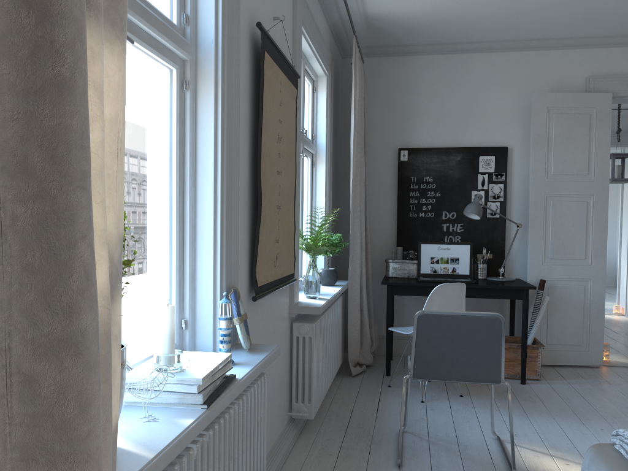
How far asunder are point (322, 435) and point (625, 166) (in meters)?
4.77

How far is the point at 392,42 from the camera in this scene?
189 inches

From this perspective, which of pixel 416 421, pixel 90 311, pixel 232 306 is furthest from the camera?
pixel 416 421

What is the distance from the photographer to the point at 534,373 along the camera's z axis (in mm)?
4277

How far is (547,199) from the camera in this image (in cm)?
464

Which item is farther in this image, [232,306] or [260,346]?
[260,346]

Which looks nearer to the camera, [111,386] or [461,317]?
[111,386]

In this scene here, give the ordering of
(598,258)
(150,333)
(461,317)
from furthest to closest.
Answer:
(598,258)
(461,317)
(150,333)

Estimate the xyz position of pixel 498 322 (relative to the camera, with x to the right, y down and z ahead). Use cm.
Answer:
(88, 36, 258)

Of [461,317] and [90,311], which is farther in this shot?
[461,317]

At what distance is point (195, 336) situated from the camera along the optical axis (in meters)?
1.89

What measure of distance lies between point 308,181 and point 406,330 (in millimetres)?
1345

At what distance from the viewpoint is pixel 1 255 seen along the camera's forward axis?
58 centimetres

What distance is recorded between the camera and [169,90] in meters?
1.78

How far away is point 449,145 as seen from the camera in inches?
193

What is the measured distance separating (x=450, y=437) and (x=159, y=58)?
8.31ft

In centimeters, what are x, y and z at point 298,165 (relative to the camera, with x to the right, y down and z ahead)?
(-9, -46, 313)

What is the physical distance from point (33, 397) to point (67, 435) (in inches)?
2.3

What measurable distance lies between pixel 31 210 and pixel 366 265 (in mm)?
4236

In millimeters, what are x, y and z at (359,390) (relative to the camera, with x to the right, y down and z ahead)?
(331, 1063, 3989)

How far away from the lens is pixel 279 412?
2.87 meters

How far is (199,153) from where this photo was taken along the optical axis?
6.11ft

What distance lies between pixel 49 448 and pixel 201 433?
90 cm
